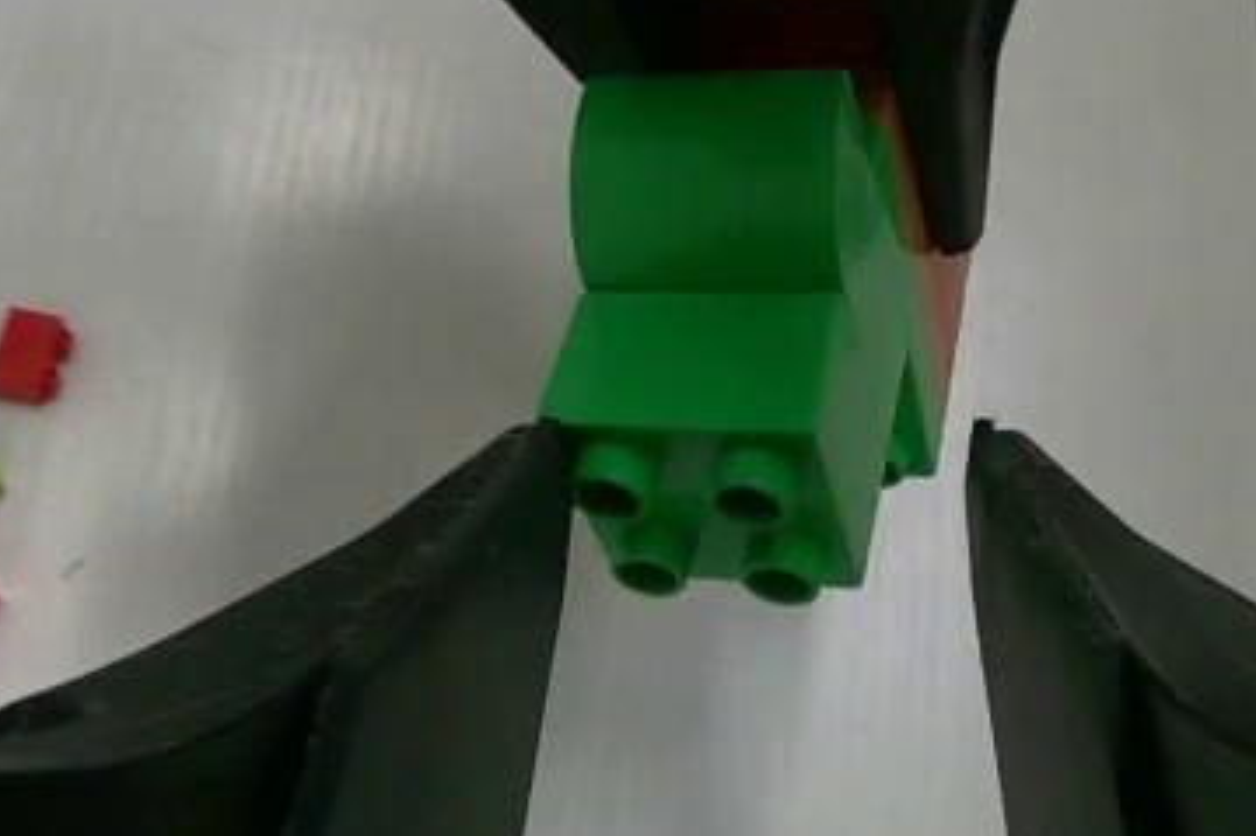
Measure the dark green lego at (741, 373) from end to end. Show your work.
Real size ≈ 5.8 cm
Edges: (741, 75), (741, 582)
Size in the image = 582 - 75 = 507 px
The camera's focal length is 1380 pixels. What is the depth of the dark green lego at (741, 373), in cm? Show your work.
Distance = focal length × real size / size in the image = 1380 × 5.8 / 507 = 15.8 cm
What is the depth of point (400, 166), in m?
0.298
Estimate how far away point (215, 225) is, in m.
0.280
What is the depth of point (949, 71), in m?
0.169
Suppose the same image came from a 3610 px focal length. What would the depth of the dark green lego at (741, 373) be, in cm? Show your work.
Distance = focal length × real size / size in the image = 3610 × 5.8 / 507 = 41.3 cm
